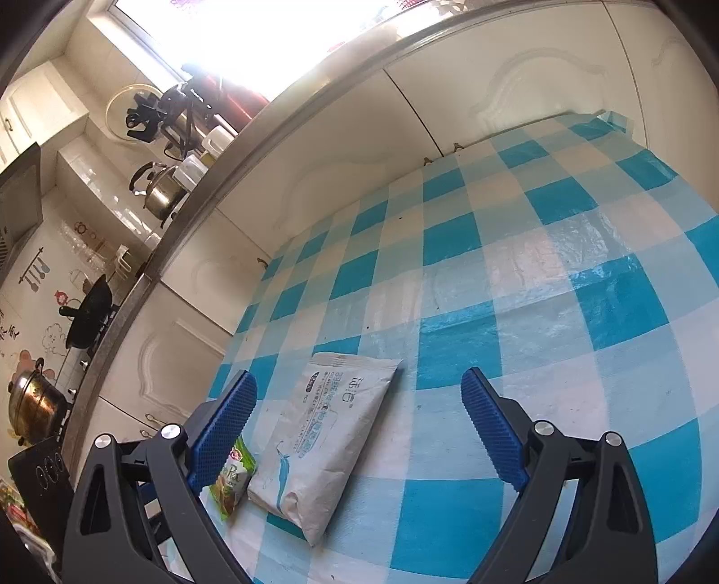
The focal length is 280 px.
the surface at (476, 212) depth from viewpoint - 0.240 metres
3D distance between the surface at (304, 89) and the table @ (562, 270) - 0.367 metres
measured depth of the surface at (239, 360) - 0.343 metres
Distance (the tissue pack @ (324, 431), the wrapper @ (232, 485)) - 0.107 metres
the tissue pack @ (324, 431) z-depth - 0.169 metres
the table @ (562, 270) depth estimate - 0.148 metres
